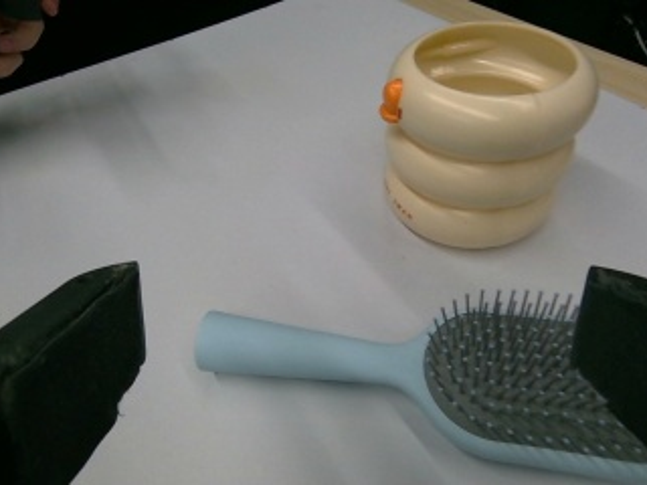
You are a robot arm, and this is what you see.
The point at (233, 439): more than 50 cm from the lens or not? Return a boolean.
false
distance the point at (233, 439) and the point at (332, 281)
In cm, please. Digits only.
10
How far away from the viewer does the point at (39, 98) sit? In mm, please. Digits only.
433
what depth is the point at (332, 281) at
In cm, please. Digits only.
26
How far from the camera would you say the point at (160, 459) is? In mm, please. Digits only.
202
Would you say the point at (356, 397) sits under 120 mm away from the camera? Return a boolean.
false
